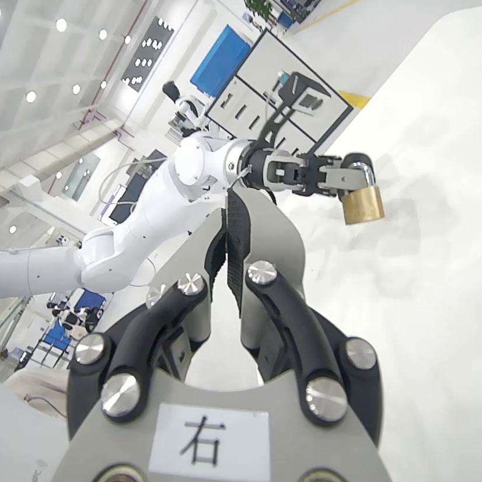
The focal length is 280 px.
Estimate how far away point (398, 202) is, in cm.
35.6
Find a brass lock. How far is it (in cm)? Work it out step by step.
Pixel: (362, 206)
Opposite edges: (358, 190), (365, 221)
Span in pixels = √((365 − 358)² + (221 − 190)²) = 32 px
True span ≈ 3.6 cm
Distance from the camera = focal length × true span ÷ span in pixels = 280 × 3.6 ÷ 32 = 31.5 cm
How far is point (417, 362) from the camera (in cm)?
23.3
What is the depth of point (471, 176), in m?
0.285
